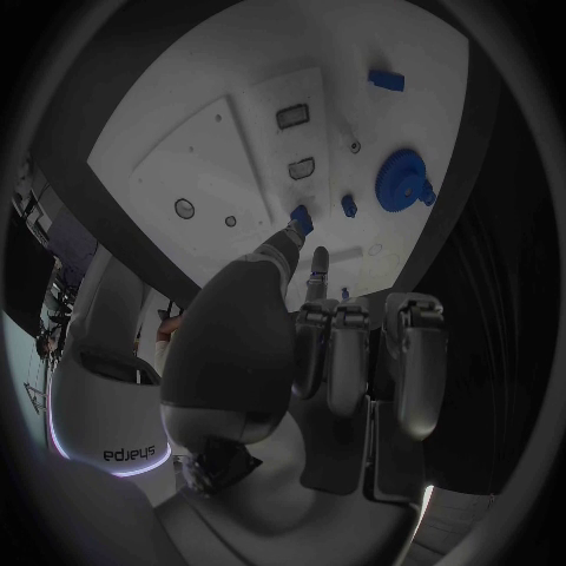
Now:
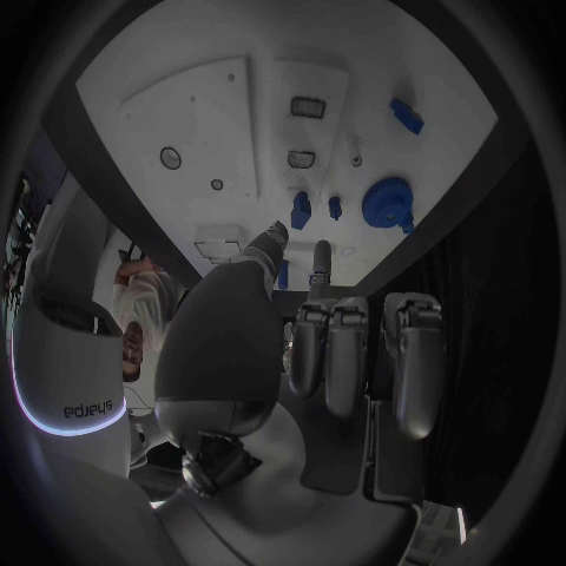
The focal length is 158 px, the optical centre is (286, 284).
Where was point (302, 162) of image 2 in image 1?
[303, 171]
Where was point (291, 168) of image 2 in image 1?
[295, 181]
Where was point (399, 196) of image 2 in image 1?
[409, 167]
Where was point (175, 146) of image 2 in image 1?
[186, 197]
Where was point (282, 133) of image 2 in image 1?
[276, 150]
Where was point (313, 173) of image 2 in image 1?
[317, 179]
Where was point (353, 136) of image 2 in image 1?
[344, 125]
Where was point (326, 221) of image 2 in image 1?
[344, 224]
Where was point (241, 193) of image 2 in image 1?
[255, 223]
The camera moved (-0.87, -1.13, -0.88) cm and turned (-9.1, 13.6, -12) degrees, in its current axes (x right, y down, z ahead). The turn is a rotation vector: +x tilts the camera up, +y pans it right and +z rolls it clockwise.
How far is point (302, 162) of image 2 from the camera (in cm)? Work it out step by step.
Same point in image 1: (303, 171)
Lens distortion: too large to triangulate
Estimated depth ≈ 12.2 cm
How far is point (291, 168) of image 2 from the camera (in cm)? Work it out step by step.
Same point in image 1: (295, 181)
Lens distortion: too large to triangulate
Estimated depth ≈ 12.7 cm
